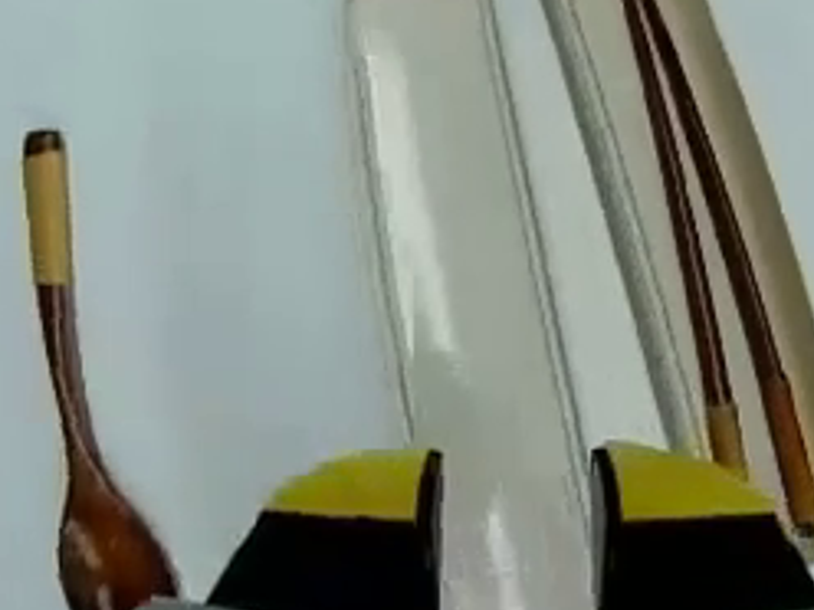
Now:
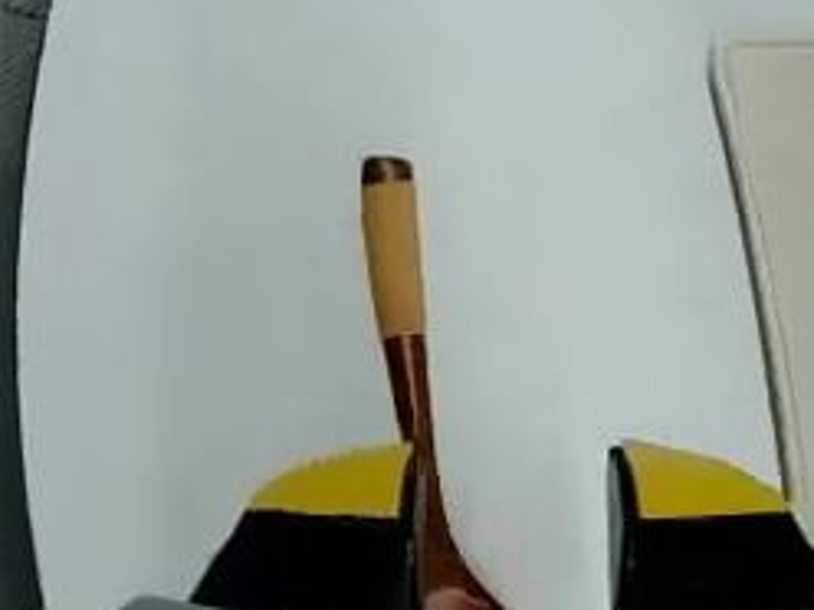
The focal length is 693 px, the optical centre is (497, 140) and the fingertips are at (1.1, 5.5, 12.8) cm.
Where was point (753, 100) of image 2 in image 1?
[378, 35]
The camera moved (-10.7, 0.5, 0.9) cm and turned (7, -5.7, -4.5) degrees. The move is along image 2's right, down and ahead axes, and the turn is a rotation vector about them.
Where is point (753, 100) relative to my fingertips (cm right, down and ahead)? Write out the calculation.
Same point in image 1: (378, 35)
Lens distortion: small
Corrected for the turn = (378, 35) rotated by (-7, 5.7, 4.5) degrees = (454, 115)
Shift in x = 454 - 753 = -299 px
Pixels from centre = 454 - 497 = -43 px
Depth = (focal length * move right - pixels from centre * move ahead) / shift = (693 * (-10.7) - (-43) * 0.9) / (-299) = (-7415.1 - (-38.7)) / (-299) = -7376.4 / (-299) = 24.7 cm
Right of the camera: about 9.6 cm
Down from the camera: about -1.5 cm
Offset = (right, down, depth) - fingertips = (9.6, -1.5, 24.7) - (1.1, 5.5, 12.8) = (8.5, -7.0, 11.9) cm
If I closed now, would that point be between the fingertips? no
